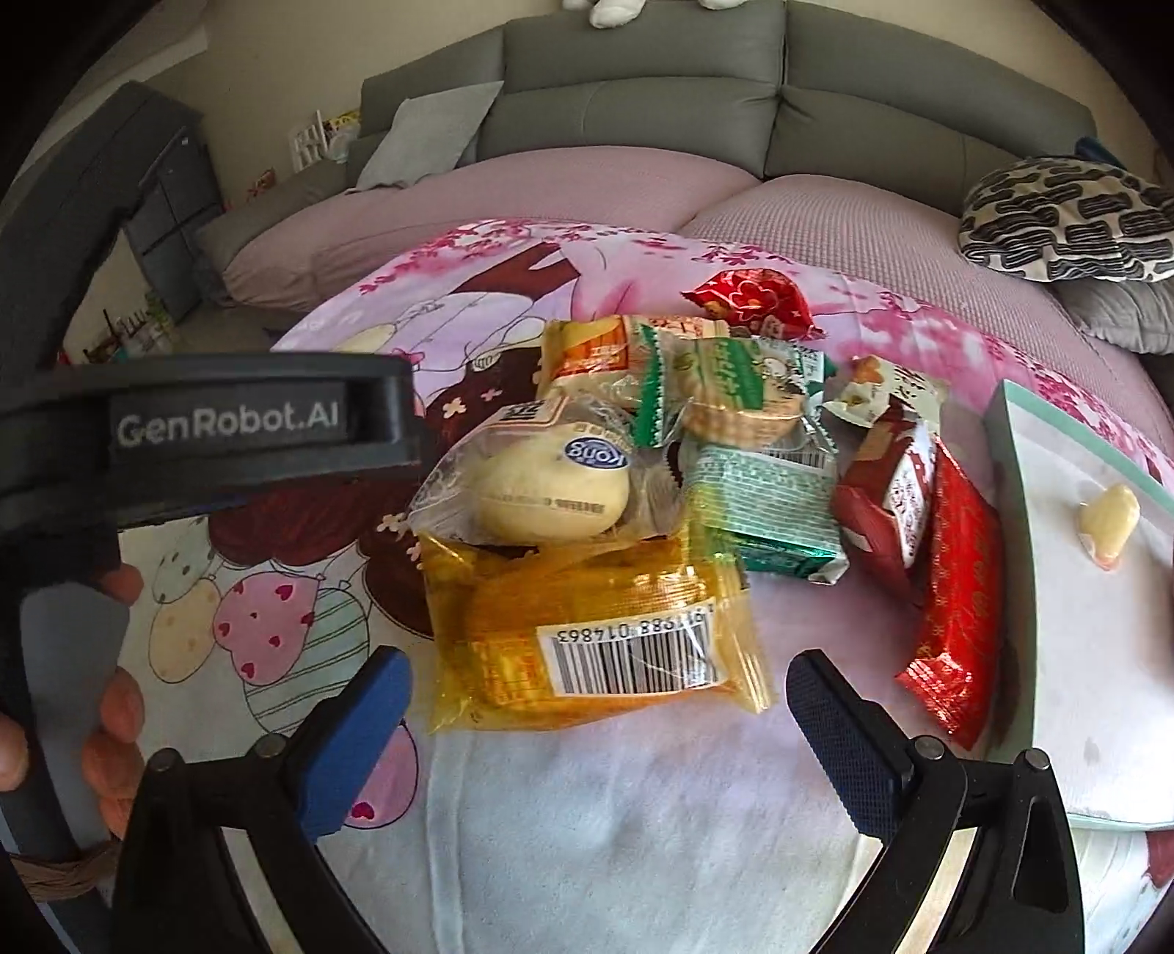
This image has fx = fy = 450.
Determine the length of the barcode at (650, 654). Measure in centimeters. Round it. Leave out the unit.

4

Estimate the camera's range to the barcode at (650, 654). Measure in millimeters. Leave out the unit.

111

